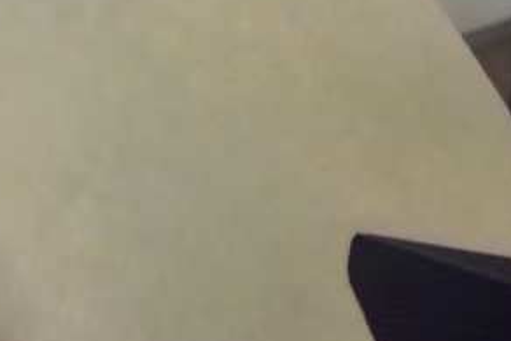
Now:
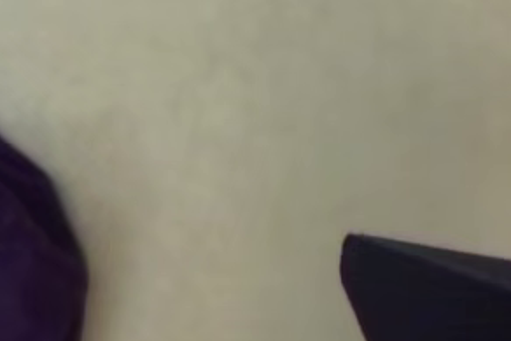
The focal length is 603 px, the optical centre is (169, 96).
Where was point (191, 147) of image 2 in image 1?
[61, 267]
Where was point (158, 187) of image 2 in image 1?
[34, 308]
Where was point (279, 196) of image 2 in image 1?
[148, 303]
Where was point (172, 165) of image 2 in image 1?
[45, 285]
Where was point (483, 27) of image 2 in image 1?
[339, 109]
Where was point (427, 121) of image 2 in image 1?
[288, 212]
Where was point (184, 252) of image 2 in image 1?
out of view
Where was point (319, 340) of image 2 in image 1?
out of view
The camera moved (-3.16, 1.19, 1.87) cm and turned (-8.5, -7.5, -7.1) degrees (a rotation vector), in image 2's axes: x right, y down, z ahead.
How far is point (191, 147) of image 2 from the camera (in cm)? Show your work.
Same point in image 1: (61, 267)
Lens distortion: too large to triangulate
Estimated depth ≈ 26.9 cm
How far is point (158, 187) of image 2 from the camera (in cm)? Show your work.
Same point in image 1: (34, 308)
Lens distortion: too large to triangulate
Estimated depth ≈ 26.2 cm
